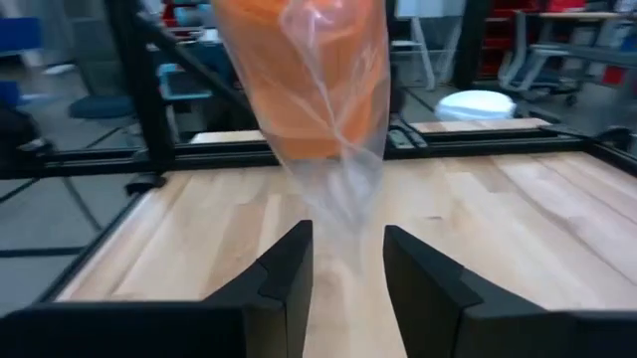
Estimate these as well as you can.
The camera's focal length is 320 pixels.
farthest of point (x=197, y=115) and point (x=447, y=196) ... point (x=197, y=115)
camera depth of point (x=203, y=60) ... 2.02m
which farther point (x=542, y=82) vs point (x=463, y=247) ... point (x=542, y=82)
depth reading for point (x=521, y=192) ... 0.43m
